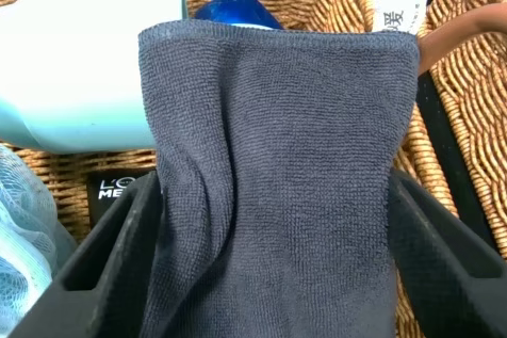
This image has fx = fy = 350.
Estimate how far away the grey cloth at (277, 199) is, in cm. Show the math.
True span ≈ 7.6 cm
Edges: (164, 199), (386, 199)
Apparent span = 386 - 164 = 222 px
Depth = focal length × true span / apparent span = 350 × 7.6 / 222 = 12.0 cm
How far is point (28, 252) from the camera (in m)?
0.117
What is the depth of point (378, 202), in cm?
11.8
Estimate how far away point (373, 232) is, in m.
0.119
